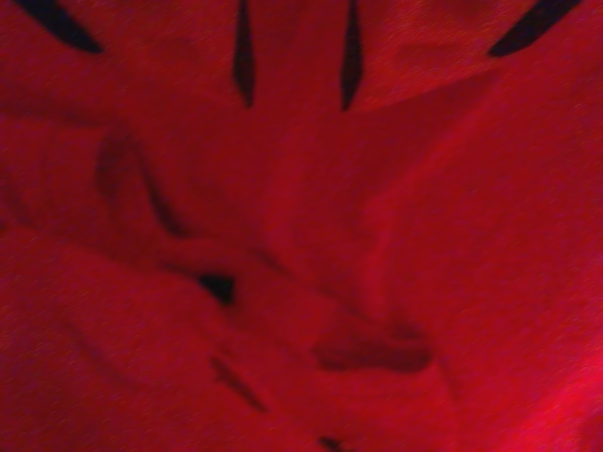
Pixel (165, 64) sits 0.07 m from the camera.
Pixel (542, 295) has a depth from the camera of 0.16 m.
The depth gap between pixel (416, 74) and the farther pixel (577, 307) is 0.09 m.
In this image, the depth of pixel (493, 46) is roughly 0.06 m.
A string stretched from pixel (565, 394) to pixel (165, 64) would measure 0.23 m.
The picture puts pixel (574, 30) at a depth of 0.11 m.
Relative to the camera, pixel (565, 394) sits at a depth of 0.19 m.
